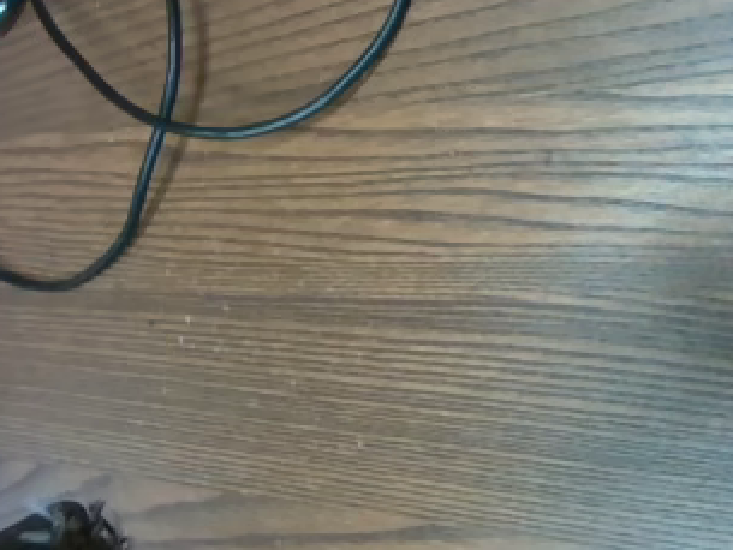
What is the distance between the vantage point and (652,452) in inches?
10.20

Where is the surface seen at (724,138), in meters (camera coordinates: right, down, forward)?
(0.113, -0.044, 0.232)

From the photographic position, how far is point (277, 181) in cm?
32.7

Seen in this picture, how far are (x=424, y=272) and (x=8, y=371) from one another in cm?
24.9

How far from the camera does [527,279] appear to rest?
0.275m

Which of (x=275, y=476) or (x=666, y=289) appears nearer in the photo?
(x=666, y=289)

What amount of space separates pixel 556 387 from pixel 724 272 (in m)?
0.073

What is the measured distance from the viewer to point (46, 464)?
431 millimetres

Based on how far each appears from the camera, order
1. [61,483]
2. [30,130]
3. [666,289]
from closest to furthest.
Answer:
[666,289], [30,130], [61,483]

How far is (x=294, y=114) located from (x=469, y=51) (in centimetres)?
7.7

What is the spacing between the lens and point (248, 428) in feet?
1.166

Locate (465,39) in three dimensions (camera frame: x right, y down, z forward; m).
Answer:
(0.036, -0.084, 0.275)

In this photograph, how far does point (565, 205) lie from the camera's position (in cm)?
26.3

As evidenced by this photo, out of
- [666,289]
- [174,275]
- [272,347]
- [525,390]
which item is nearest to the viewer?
[666,289]

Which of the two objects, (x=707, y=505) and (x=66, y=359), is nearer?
(x=707, y=505)

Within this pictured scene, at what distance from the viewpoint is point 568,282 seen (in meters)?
0.267

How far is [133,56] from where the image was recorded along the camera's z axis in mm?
359

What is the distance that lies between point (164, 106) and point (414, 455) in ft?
0.584

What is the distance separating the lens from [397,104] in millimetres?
293

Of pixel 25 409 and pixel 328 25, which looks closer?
pixel 328 25

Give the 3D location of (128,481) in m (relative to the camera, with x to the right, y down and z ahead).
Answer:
(-0.111, 0.099, 0.400)

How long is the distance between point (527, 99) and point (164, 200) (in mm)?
174
